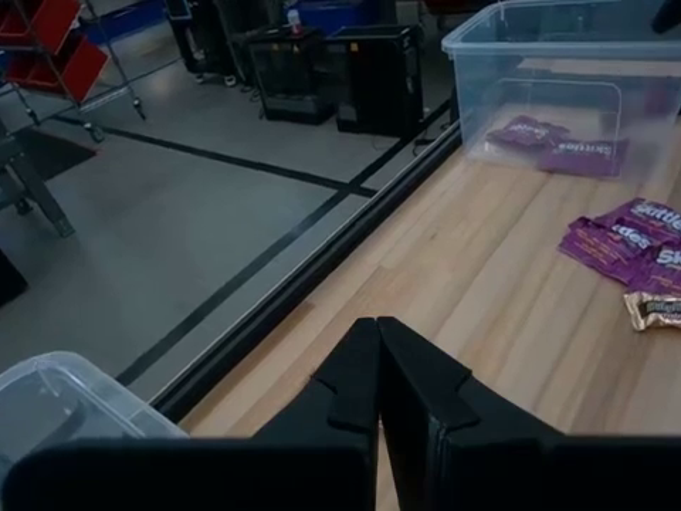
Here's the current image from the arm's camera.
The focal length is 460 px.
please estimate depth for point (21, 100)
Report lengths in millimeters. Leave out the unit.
3819

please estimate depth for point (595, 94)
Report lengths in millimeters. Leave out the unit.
462

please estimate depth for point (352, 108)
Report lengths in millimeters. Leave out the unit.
2669

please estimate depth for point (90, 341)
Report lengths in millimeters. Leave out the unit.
1718

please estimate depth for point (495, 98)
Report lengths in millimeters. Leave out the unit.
524

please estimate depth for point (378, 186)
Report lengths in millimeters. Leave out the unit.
2210

